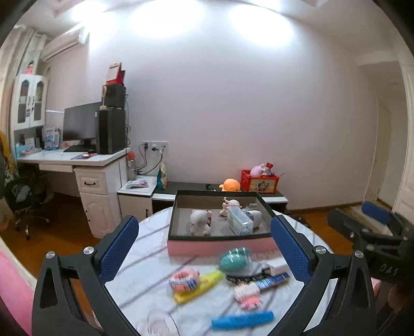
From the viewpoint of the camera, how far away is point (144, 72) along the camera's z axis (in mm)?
1247

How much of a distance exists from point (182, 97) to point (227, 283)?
142.8cm

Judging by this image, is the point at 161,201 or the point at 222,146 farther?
the point at 222,146

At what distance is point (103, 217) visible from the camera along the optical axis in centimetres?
104.9

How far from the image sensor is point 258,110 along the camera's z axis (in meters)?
1.42

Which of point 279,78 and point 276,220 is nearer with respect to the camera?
point 276,220

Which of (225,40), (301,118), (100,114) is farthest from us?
(301,118)

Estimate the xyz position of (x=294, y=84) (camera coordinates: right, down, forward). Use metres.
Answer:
(0.985, -0.936, 1.342)

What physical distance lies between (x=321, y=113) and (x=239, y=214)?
187.5 cm

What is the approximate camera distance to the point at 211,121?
4.670 feet

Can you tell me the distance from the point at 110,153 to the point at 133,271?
1.11 meters

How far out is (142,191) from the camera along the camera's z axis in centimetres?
120.4

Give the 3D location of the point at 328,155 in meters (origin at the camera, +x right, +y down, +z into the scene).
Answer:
(1.626, -0.188, 1.594)

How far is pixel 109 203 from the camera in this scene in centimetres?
101.8

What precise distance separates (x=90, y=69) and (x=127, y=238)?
198.9 cm

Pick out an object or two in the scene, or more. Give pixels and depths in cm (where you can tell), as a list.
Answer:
- blue comb (241, 318)
- pink box (219, 246): 31.1 cm
- white desk (91, 176): 94.0 cm

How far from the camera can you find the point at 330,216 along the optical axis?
0.11m

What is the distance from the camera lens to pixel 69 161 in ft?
2.93
